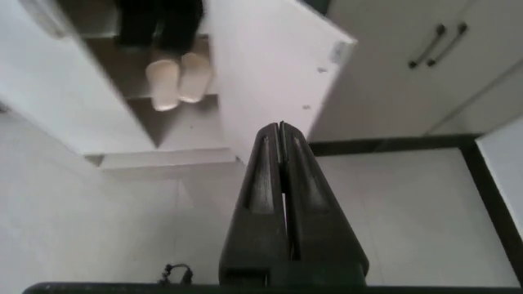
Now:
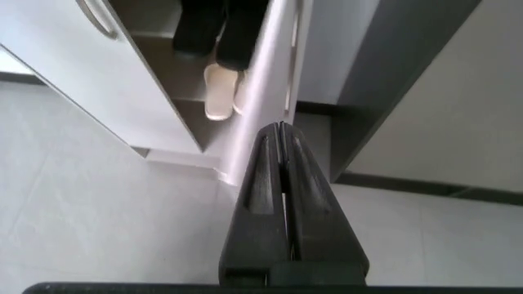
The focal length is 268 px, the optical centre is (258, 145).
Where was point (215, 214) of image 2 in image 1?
[178, 207]
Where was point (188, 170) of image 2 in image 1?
[145, 172]
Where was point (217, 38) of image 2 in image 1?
[155, 34]
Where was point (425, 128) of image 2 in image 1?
[335, 87]
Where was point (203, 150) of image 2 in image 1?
[157, 146]
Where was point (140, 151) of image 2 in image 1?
[94, 159]
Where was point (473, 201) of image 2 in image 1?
[393, 153]
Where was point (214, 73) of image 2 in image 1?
[157, 71]
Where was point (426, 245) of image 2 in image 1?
[364, 195]
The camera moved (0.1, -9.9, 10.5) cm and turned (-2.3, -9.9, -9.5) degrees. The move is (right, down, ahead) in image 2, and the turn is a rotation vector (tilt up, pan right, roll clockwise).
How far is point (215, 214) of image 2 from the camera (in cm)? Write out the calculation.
In image 1: (178, 207)
Lens distortion: small
With the camera's turn undone = (178, 207) rotated by (2.3, 9.9, 9.5) degrees = (219, 184)
Parallax in y = 184 - 214 = -30 px
Pixels from centre = 184 - 145 = 39 px
Depth = (focal length × move down - pixels from centre × move ahead) / parallax = (268 × (-9.9) - 39 × 10.5) / (-30) = (-2653.2 - 409.5) / (-30) = -3062.7 / (-30) = 102.1 cm
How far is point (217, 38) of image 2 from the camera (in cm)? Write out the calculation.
In image 1: (155, 34)
Lens distortion: small
With the camera's turn undone = (155, 34) rotated by (2.3, 9.9, 9.5) degrees = (223, 15)
Parallax in y = 15 - 38 = -23 px
Pixels from centre = 15 - 145 = -130 px
Depth = (focal length × move down - pixels from centre × move ahead) / parallax = (268 × (-9.9) - (-130) × 10.5) / (-23) = (-2653.2 - (-1365)) / (-23) = -1288.2 / (-23) = 56.0 cm
